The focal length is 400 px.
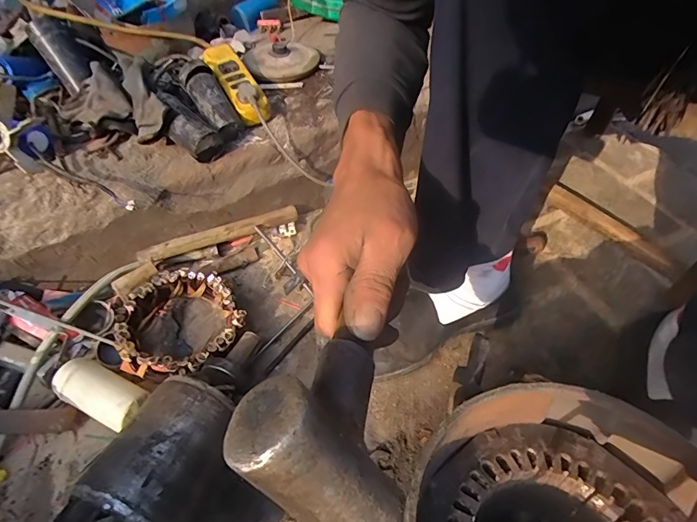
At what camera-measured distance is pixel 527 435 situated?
0.321 m

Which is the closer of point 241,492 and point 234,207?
point 241,492

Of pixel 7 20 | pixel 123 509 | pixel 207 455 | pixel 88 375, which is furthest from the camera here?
pixel 7 20

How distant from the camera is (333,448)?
6.28 inches

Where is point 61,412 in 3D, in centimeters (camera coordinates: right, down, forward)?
(-36.7, 19.4, 51.0)

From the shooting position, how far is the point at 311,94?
72.0cm

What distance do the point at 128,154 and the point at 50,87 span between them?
0.265 meters

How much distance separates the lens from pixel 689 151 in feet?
2.686

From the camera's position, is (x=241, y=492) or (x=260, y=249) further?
(x=260, y=249)

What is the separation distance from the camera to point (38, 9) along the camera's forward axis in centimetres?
70.8

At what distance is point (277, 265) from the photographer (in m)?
0.680

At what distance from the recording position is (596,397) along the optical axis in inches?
11.06

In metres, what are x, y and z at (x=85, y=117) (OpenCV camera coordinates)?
(-0.420, -0.230, 0.636)

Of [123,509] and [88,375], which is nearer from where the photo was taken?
[123,509]

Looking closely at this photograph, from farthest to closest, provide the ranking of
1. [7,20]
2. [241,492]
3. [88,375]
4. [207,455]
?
1. [7,20]
2. [88,375]
3. [241,492]
4. [207,455]

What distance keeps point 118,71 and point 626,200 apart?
3.227 feet

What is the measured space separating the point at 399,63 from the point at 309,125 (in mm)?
351

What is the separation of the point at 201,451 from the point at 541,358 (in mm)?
441

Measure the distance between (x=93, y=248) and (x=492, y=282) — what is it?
577 mm

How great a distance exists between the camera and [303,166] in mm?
683

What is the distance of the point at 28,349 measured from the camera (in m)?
0.578

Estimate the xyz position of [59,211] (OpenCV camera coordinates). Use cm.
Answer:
(-42.0, -7.2, 57.9)

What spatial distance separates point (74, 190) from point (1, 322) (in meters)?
0.217
